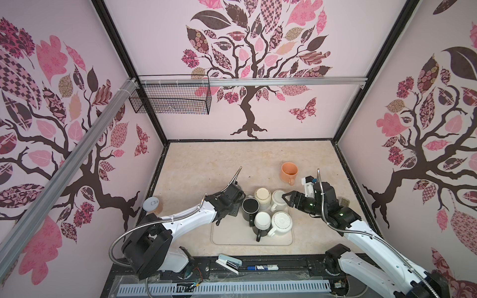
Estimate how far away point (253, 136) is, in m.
1.264
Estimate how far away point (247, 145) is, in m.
1.219
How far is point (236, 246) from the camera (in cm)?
80.8
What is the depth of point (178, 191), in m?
0.997
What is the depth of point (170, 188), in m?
1.005
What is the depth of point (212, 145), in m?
1.211
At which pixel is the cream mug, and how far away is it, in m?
(263, 194), 0.875 m
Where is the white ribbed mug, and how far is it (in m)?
(282, 221), 0.798 m
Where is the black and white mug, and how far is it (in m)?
(262, 221), 0.787 m
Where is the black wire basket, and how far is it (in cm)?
(158, 94), 97.3 cm
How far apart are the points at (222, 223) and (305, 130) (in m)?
0.811
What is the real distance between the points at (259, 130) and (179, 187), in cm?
62.4
